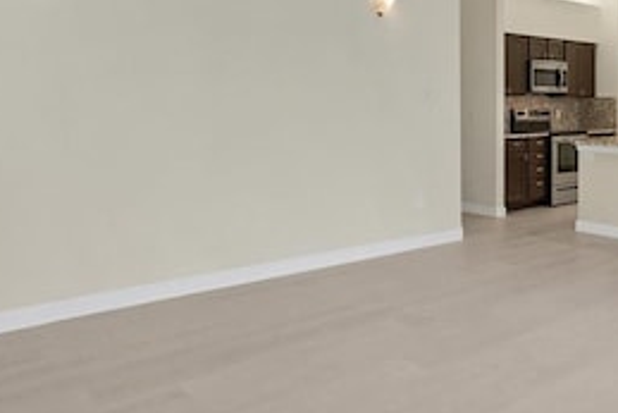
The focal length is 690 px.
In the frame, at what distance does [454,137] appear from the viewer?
616 centimetres

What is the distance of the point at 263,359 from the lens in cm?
357

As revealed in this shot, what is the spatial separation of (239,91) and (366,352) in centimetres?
213

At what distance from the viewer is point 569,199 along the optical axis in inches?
318

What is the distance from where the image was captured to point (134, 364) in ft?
11.9

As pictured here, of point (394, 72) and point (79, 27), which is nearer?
point (79, 27)

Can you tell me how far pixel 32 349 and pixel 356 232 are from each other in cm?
249

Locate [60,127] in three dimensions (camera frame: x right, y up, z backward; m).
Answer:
(-1.41, 0.48, -4.26)

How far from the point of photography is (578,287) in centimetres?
447

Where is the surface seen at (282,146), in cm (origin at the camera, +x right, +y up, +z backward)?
(-17, 45, -508)

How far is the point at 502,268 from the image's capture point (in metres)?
5.08

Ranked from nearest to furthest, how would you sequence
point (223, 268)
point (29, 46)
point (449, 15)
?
point (29, 46)
point (223, 268)
point (449, 15)

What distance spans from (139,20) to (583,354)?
10.7 feet

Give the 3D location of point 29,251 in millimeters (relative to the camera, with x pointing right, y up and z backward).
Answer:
(-1532, -224, -4253)

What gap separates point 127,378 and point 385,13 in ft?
11.3

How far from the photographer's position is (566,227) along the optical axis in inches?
259

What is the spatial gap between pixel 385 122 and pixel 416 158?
482 mm

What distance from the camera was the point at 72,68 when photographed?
4256 millimetres

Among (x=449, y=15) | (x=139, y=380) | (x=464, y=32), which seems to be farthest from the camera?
(x=464, y=32)

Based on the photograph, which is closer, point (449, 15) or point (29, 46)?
point (29, 46)

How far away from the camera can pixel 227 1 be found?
470 cm

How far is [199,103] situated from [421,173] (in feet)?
7.04

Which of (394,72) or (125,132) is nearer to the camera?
(125,132)
